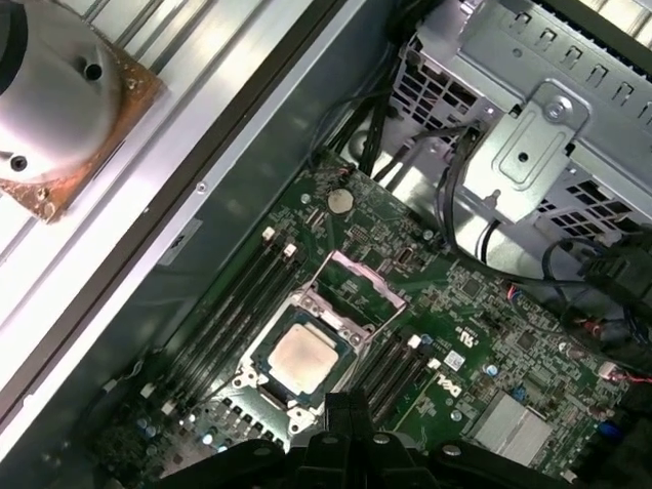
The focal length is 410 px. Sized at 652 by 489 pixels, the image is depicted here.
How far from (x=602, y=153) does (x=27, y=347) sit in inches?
17.74

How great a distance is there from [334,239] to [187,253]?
0.411ft

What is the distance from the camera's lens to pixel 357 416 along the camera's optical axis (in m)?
0.132

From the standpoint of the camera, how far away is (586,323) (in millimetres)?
308

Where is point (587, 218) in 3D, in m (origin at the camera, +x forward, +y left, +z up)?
(0.290, -0.187, 0.018)

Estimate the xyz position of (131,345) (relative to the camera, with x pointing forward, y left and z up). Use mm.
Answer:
(261, 126, -66)

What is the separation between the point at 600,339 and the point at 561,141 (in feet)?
0.547

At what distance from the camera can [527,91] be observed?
24.8 cm

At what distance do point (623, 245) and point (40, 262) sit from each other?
0.445m

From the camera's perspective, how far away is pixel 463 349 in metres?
0.314

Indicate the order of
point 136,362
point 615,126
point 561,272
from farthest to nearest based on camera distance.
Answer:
point 561,272, point 136,362, point 615,126

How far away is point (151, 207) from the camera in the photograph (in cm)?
17.2

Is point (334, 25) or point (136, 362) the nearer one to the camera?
point (334, 25)

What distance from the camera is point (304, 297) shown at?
1.025 ft

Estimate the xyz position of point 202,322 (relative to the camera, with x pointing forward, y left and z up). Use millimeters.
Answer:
(314, 96, -61)

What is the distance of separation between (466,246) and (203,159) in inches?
9.31

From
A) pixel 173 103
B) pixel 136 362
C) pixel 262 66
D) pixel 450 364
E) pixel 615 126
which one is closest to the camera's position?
pixel 262 66

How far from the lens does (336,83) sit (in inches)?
10.29

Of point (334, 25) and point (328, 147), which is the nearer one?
point (334, 25)

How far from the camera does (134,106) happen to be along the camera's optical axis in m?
0.345

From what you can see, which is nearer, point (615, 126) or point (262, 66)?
point (262, 66)

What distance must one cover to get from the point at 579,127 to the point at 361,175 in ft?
0.493

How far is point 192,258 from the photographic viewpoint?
0.245 metres
